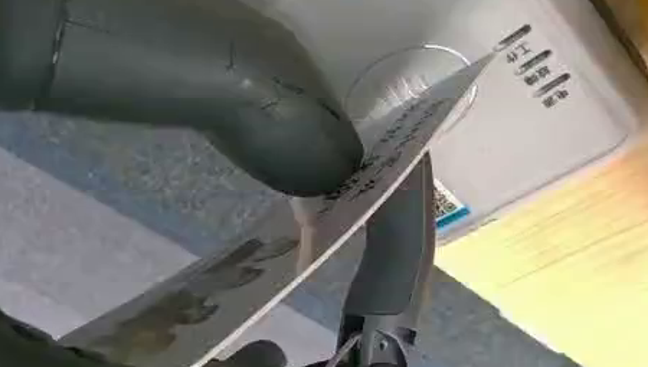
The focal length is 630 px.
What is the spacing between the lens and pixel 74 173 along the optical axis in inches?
54.91

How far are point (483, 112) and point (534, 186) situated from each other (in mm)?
29

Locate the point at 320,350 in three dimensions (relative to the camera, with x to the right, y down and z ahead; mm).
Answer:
(-10, 518, 1890)

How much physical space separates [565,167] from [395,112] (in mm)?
49

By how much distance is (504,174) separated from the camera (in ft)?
0.54

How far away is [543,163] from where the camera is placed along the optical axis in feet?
0.53

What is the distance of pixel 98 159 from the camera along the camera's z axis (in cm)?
135.6

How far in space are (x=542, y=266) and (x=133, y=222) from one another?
136.7cm

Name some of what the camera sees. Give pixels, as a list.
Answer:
- thin printed card (200, 295)

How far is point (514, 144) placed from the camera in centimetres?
15.7

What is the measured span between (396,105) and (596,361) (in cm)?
19.9

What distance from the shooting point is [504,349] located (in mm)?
1749

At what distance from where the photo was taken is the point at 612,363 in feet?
0.92

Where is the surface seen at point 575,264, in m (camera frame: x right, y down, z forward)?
(0.098, 0.031, 0.236)

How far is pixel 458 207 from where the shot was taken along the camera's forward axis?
175mm
